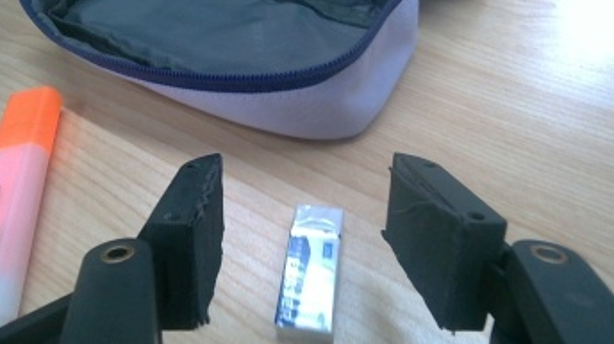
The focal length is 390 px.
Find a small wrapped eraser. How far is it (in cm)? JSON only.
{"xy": [311, 270], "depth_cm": 12.4}
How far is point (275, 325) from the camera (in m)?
0.115
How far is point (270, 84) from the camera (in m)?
0.140
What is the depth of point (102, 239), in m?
0.153
